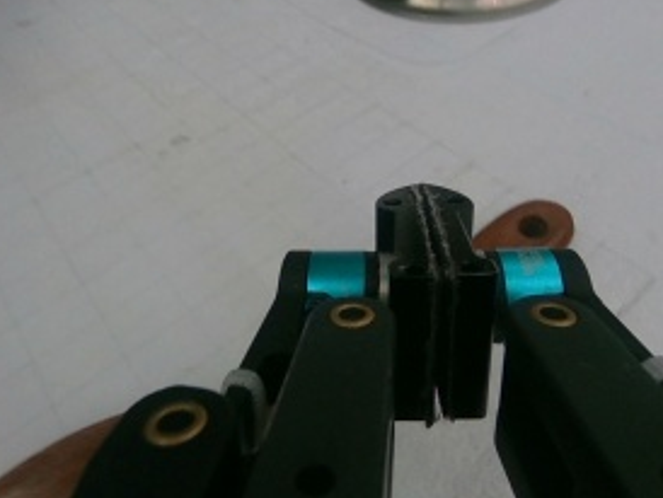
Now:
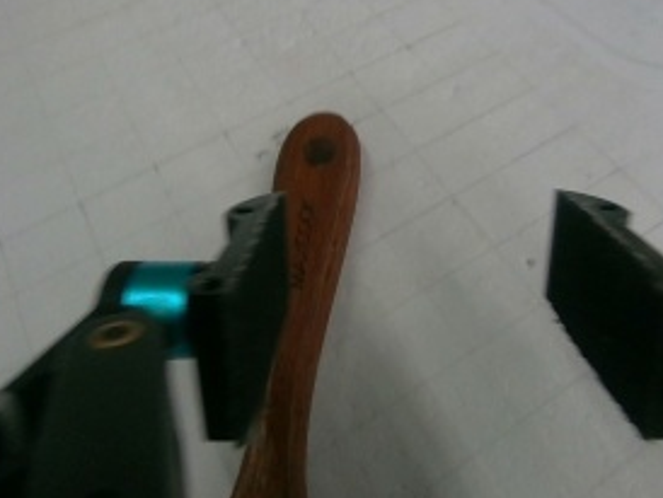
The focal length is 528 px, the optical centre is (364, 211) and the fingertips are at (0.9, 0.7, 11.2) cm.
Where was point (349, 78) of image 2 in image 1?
[224, 102]
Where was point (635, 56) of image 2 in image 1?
[420, 61]
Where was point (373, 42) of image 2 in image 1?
[241, 80]
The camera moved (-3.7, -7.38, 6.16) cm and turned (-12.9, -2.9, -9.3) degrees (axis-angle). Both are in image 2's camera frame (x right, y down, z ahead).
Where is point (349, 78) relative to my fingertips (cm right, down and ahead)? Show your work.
In image 1: (224, 102)
Lens distortion: small
Corrected for the turn = (224, 102) rotated by (12.9, 2.9, 9.3) degrees = (273, -49)
Disparity in y = -49 - 78 = -127 px
Pixels from centre = -49 - 211 = -260 px
Depth = (focal length * move down - pixels from centre * move ahead) / disparity = (528 * (-7.38) - (-260) * 6.16) / (-127) = (-3896.64 - (-1601.6)) / (-127) = -2295.04 / (-127) = 18.1 cm
Right of the camera = (x - centre x) * depth / focal length = (349 - 364) * 18.1 / 528 = -0.5 cm
Down from the camera = (y - centre y) * depth / focal length = (78 - 211) * 18.1 / 528 = -4.6 cm
From the fingertips = (right, down, depth) - fingertips = (-0.5, -4.6, 18.1) - (0.9, 0.7, 11.2) = (-1.4, -5.3, 6.9) cm
Between the fingers? no
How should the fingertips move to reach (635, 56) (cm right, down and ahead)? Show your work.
In image 1: (420, 61)
Lens distortion: small
Corrected for the turn = (420, 61) rotated by (12.9, 2.9, 9.3) degrees = (490, -65)
Disparity in x = 490 - 635 = -145 px
Pixels from centre = 490 - 364 = 126 px
Depth = (focal length * move right - pixels from centre * move ahead) / disparity = (528 * (-3.7) - 126 * 6.16) / (-145) = (-1953.6 - 776.16) / (-145) = -2729.76 / (-145) = 18.8 cm
Right of the camera = (x - centre x) * depth / focal length = (635 - 364) * 18.8 / 528 = 9.6 cm
Down from the camera = (y - centre y) * depth / focal length = (56 - 211) * 18.8 / 528 = -5.5 cm
From the fingertips = (right, down, depth) - fingertips = (9.6, -5.5, 18.8) - (0.9, 0.7, 11.2) = (8.7, -6.2, 7.6) cm
Between the fingers? no
